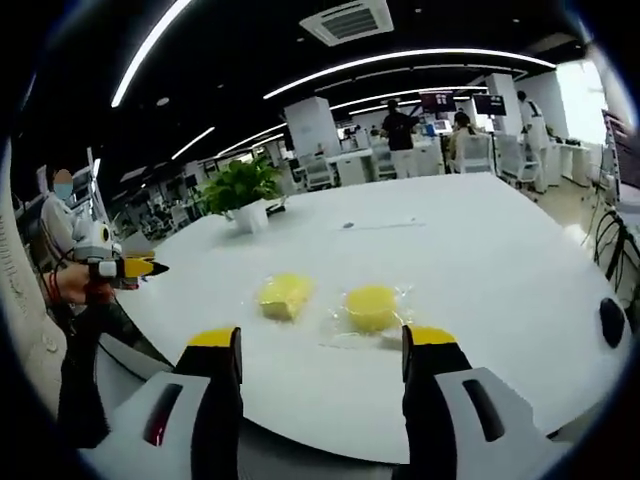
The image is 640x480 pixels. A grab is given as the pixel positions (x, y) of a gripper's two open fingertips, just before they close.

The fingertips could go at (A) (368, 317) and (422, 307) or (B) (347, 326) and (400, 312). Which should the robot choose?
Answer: B

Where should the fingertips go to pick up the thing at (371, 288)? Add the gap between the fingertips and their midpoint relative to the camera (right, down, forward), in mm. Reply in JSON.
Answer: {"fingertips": [[344, 314], [397, 306]], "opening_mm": 90, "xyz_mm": [82, 123, 328]}

